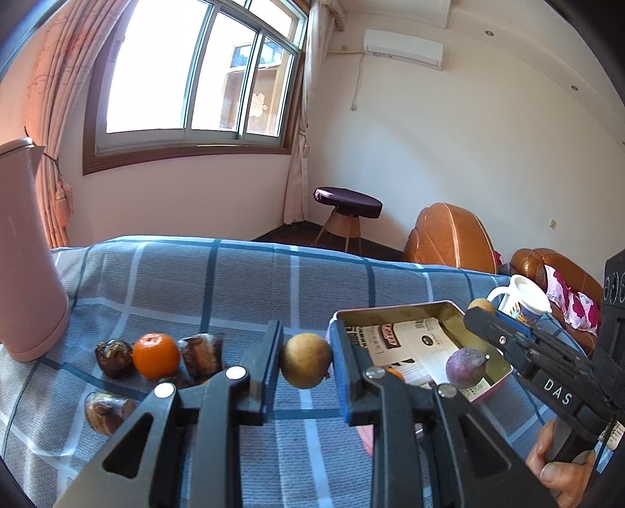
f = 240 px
Work out how far pixel <330, 118> is from pixel <229, 307>. In centimetres, please. Say it as you would aloud. Two hundred forty-seven centimetres
I want to know how far pixel <392, 236> is from the camera. In centimetres, please. Say it as you would aloud. Two hundred forty-two centimetres
Compared with pixel <190, 152>, is pixel <330, 118> farther from the camera? Return a boolean. True
